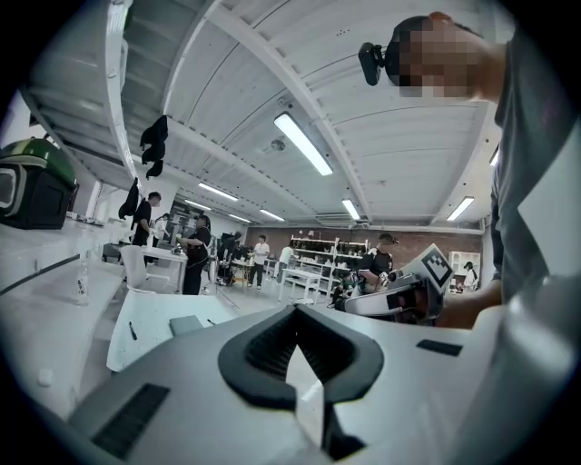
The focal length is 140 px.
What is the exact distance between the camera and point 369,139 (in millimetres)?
1599

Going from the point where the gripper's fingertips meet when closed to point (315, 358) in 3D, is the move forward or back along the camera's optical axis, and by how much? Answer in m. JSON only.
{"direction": "back", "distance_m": 0.037}

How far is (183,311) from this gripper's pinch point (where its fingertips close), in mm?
974

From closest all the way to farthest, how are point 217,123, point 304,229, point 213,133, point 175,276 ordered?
point 217,123
point 213,133
point 175,276
point 304,229

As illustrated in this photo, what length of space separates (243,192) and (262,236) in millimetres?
1646

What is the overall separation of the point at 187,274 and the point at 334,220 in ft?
14.34

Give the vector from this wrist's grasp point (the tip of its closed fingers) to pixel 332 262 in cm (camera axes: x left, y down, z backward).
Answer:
(-132.4, 86.3, -431.7)

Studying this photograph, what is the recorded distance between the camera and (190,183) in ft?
13.22

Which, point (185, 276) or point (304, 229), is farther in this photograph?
point (304, 229)

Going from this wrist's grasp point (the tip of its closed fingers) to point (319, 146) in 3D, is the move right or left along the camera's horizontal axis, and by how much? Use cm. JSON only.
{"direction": "right", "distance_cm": 42.5}

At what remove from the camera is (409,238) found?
3.57 meters

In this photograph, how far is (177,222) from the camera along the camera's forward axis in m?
4.76

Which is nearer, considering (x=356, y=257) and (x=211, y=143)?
(x=211, y=143)

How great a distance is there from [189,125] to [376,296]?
318.3 centimetres

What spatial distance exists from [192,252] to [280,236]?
388.1 cm

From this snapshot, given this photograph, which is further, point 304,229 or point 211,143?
point 304,229

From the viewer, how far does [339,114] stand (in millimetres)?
1357

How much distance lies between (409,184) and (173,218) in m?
7.75

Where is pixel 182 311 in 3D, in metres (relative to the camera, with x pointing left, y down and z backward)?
(0.685, 0.478, -0.654)

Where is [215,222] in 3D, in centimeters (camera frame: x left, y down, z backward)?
(306.5, -53.6, -502.1)

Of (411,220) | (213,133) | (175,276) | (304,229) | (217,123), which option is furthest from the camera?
(304,229)

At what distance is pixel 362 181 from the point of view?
8.516ft

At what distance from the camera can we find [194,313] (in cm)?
68.5

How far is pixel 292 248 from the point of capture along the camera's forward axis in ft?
17.33

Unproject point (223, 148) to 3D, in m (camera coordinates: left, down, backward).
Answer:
(1.376, -1.741, -2.301)

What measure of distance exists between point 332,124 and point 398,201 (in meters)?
2.61

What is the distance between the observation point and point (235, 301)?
2559 millimetres
